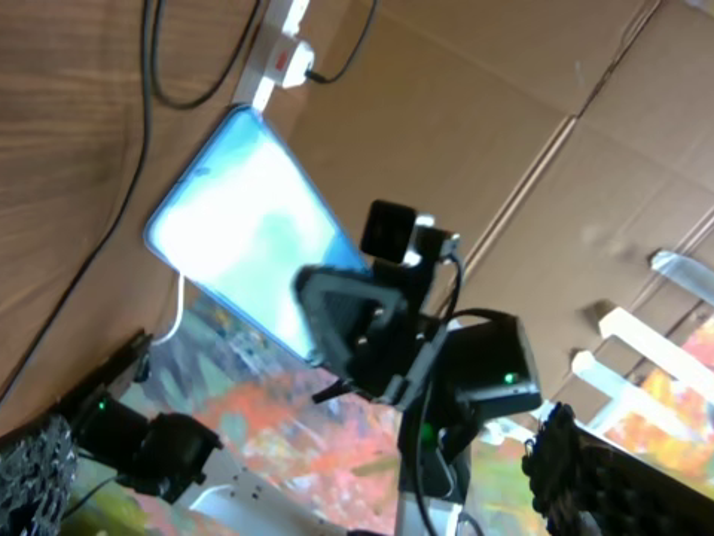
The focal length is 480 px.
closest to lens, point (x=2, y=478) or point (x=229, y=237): Point (x=2, y=478).
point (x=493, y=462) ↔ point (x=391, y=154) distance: 0.735 metres.
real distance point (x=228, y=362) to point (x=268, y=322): 0.957 metres.
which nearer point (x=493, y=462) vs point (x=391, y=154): Point (x=391, y=154).
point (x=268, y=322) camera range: 0.252 metres.
